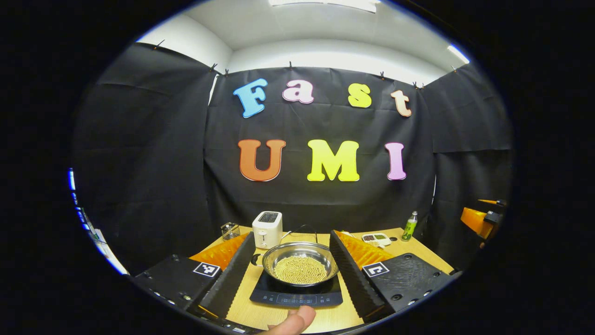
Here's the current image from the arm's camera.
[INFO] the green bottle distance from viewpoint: 58.0 centimeters
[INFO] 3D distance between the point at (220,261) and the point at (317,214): 89.6 centimeters
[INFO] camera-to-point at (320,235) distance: 80.0 centimeters
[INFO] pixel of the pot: (300,262)
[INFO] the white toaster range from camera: 59.8 centimeters
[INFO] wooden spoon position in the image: Not in view
